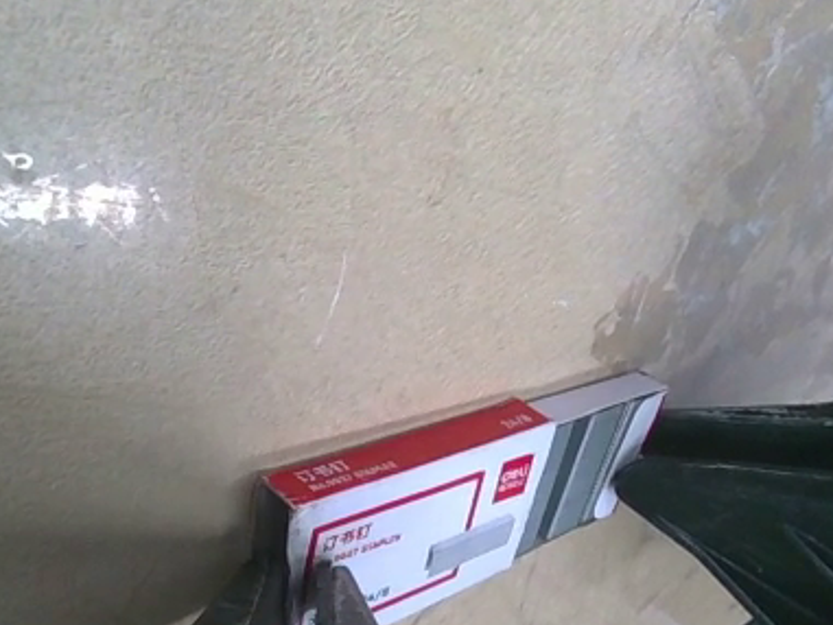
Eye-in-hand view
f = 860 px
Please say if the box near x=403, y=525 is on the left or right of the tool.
right
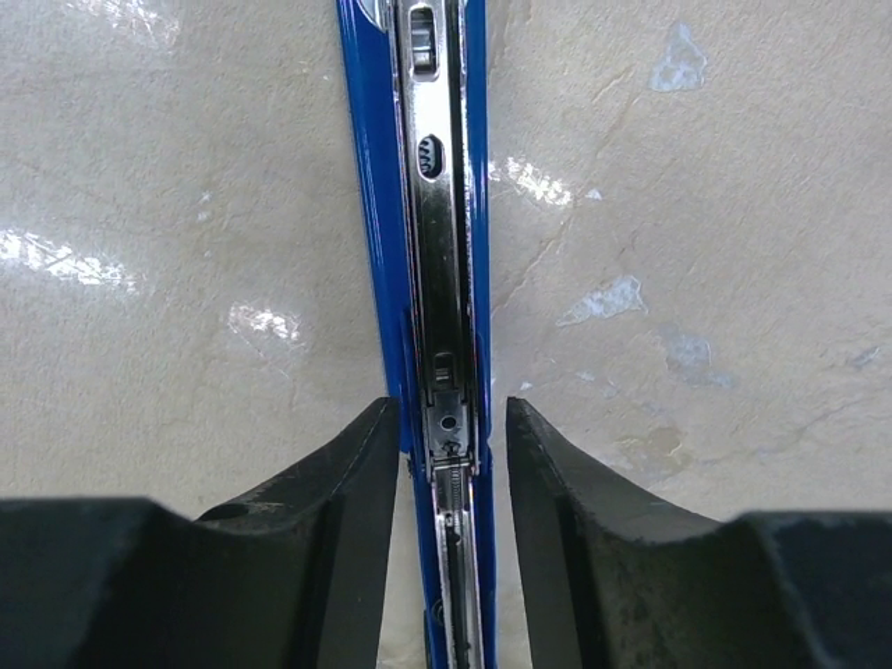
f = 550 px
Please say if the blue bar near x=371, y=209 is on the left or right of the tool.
left
